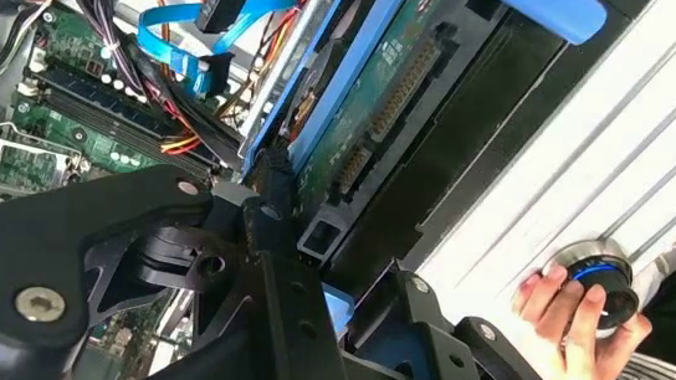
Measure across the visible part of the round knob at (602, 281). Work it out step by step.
Actual span: about 7.6 cm
Endpoints: (576, 241), (628, 320)
Span in pixels = sqrt((628 - 576)^2 + (320 - 241)^2) = 95 px
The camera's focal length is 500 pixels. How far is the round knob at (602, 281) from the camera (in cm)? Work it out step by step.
Depth = focal length * actual span / span in pixels = 500 * 7.6 / 95 = 40.0 cm
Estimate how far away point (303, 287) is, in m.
0.091
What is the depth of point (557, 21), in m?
0.099
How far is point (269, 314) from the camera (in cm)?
8.0
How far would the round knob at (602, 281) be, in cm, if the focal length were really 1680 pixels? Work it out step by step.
Depth = focal length * actual span / span in pixels = 1680 * 7.6 / 95 = 134.4 cm
